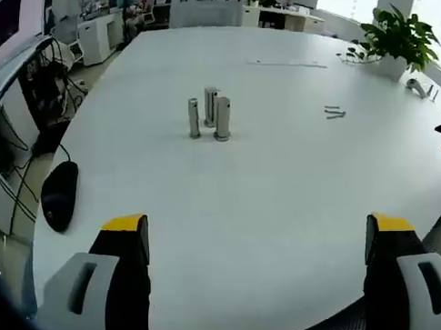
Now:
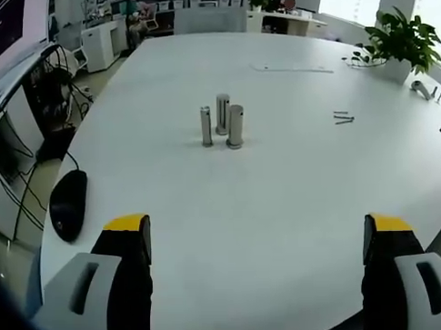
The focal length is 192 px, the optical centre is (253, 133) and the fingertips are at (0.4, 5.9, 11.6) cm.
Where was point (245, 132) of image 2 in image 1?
[233, 125]
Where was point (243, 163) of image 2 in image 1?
[232, 156]
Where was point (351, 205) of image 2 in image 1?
[345, 203]
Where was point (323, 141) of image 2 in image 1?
[314, 135]
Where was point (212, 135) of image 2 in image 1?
[200, 126]
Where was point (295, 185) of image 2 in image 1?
[285, 179]
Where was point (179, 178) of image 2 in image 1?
[168, 171]
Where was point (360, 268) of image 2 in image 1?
[363, 268]
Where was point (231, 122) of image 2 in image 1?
[218, 114]
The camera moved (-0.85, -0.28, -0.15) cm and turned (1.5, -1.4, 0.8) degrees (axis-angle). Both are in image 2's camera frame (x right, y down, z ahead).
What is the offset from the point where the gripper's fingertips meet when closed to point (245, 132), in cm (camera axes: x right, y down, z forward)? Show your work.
Match in image 1: (233, 125)
Lens distortion: small
Corrected for the turn = (233, 125) rotated by (-1.5, 1.4, -0.8) degrees = (238, 130)
Parallax in x = 238 - 245 = -7 px, too small to triangulate
Depth by eye ≈ 32.0 cm
Right of the camera = (x - centre x) · depth / focal length = (245 - 253) · 32.0 / 192 = -1.3 cm
Down from the camera = (y - centre y) · depth / focal length = (132 - 133) · 32.0 / 192 = -0.2 cm
From the fingertips = (right, down, depth) - fingertips = (-1.3, -0.2, 32.0) - (0.4, 5.9, 11.6) = (-1.7, -6.1, 20.4) cm
Between the fingers? no
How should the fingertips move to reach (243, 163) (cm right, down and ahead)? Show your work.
Match in image 1: (232, 156)
Lens distortion: small
Corrected for the turn = (232, 156) rotated by (-1.5, 1.4, -0.8) degrees = (237, 161)
Parallax in x = 237 - 243 = -6 px, too small to triangulate
Depth by eye ≈ 26.8 cm
Right of the camera = (x - centre x) · depth / focal length = (243 - 253) · 26.8 / 192 = -1.4 cm
Down from the camera = (y - centre y) · depth / focal length = (163 - 133) · 26.8 / 192 = 4.2 cm
From the fingertips = (right, down, depth) - fingertips = (-1.4, 4.2, 26.8) - (0.4, 5.9, 11.6) = (-1.8, -1.7, 15.2) cm
Between the fingers? no
